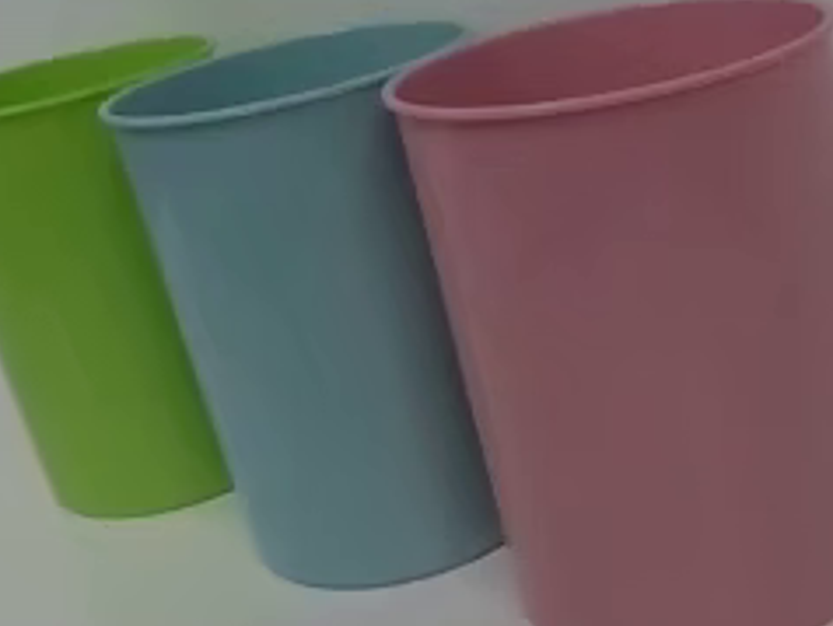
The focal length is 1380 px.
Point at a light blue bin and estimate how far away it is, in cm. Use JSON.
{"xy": [292, 243], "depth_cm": 54.5}
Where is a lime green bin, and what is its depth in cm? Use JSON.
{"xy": [40, 211], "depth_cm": 65.6}
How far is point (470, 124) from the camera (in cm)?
43.9
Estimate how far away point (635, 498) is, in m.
0.490
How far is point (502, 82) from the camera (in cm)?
55.5
